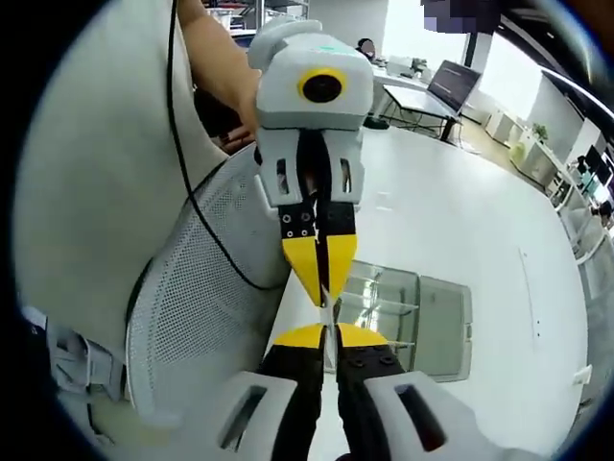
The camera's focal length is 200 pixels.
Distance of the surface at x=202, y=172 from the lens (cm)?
around 21.3 cm
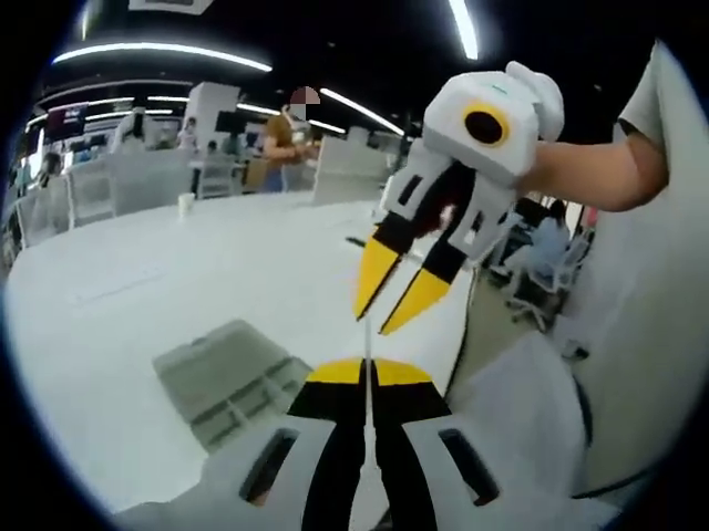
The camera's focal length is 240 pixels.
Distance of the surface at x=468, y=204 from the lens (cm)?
around 14.3 cm
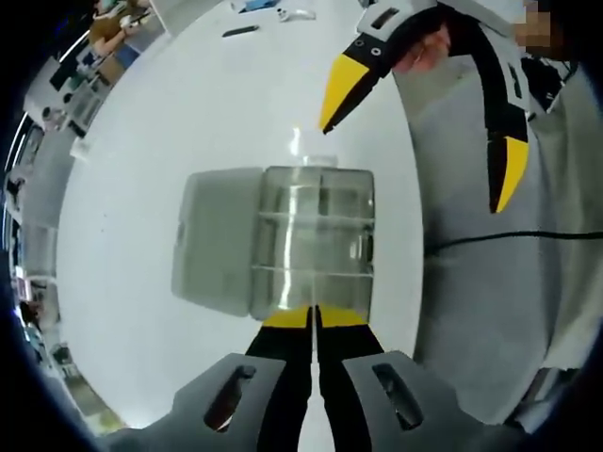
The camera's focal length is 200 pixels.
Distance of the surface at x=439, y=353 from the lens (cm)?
around 18.0 cm
